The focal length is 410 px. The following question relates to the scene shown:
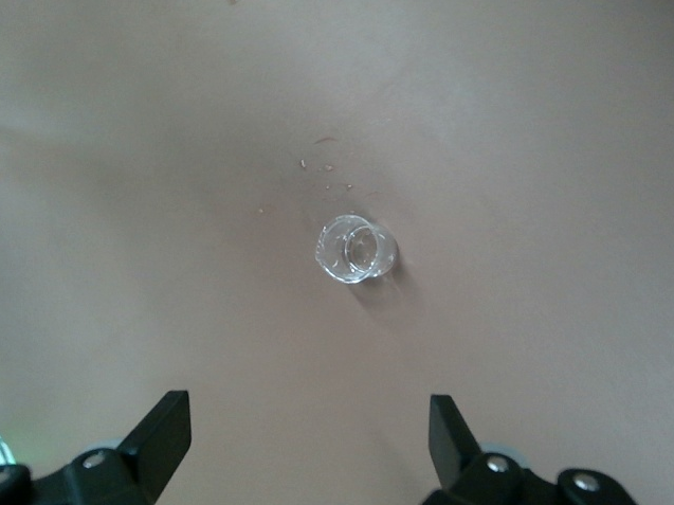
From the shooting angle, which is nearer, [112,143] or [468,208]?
[468,208]

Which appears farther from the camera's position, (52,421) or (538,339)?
(52,421)

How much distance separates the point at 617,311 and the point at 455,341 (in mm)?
113

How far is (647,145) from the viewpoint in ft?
0.90

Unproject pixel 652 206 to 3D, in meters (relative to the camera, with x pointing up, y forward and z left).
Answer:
(0.031, 0.274, -0.214)

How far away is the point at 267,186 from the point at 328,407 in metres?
0.21

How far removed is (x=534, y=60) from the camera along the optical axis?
303 millimetres

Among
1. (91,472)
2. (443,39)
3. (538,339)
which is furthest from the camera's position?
(443,39)

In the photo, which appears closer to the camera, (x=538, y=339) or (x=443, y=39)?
(x=538, y=339)

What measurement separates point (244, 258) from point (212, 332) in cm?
8.3

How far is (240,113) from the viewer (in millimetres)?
400

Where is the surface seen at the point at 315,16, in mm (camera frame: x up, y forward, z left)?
(215, 371, 19)

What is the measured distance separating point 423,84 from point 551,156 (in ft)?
0.38

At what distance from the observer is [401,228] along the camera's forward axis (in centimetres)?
33.8

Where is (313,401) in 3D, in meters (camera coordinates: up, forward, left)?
(-0.133, 0.364, 0.021)

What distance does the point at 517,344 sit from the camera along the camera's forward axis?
0.30 m

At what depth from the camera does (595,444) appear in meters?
0.28

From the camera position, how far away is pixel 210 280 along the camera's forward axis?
409 mm

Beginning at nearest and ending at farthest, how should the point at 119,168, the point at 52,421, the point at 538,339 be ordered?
the point at 538,339
the point at 119,168
the point at 52,421

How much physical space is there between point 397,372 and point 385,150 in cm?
18.4

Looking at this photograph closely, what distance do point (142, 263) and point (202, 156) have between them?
13.5 cm

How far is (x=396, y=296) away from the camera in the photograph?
0.34 m

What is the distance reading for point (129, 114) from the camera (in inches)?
17.92
